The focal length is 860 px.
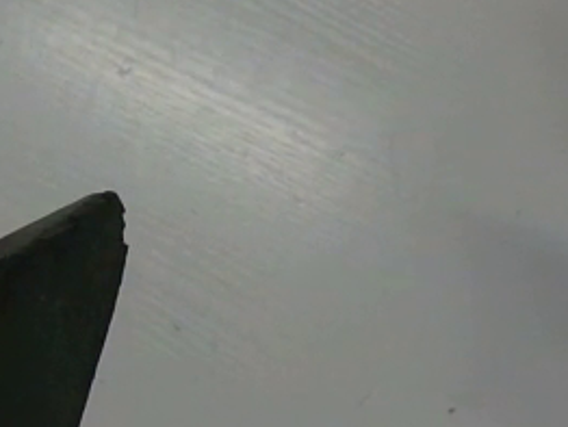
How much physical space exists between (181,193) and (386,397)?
0.341 feet

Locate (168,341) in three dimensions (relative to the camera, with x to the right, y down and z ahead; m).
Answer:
(-0.042, 0.047, 0.337)

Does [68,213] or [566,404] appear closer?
[68,213]

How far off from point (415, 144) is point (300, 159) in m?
0.042

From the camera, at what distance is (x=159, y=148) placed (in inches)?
12.55

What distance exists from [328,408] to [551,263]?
9.9 centimetres

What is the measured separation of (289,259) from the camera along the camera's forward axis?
0.310 m

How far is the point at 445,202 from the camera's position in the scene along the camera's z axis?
284 millimetres

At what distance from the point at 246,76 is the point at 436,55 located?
6.9 cm

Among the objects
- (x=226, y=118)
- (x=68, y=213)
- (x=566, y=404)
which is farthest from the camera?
(x=226, y=118)

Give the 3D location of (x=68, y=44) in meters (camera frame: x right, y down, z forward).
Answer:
(-0.079, -0.063, 0.323)

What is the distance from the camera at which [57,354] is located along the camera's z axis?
5.16 inches

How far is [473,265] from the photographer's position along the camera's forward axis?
285mm

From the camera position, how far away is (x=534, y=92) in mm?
264

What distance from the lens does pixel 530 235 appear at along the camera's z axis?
0.276 meters

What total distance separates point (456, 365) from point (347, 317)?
0.041 m

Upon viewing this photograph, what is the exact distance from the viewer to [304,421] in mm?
323

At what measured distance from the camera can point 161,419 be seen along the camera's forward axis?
1.135ft

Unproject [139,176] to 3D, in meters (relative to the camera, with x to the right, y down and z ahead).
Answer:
(-0.052, -0.014, 0.325)

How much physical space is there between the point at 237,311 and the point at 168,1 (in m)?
0.115

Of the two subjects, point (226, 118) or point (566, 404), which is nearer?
point (566, 404)

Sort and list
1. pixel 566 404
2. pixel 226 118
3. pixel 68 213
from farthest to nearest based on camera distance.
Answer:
pixel 226 118
pixel 566 404
pixel 68 213
